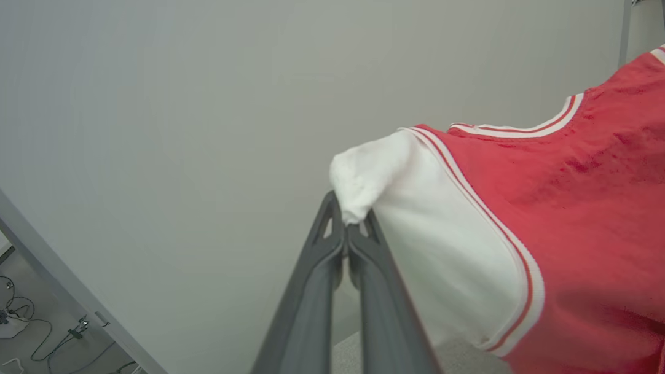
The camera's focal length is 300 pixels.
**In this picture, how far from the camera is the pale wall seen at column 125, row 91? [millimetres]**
388

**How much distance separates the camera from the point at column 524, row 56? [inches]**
22.4

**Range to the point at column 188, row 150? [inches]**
17.4

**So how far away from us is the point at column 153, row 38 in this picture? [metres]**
0.375

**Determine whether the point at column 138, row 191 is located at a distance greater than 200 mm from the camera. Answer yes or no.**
Yes.

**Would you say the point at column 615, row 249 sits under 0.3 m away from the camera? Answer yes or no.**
Yes.

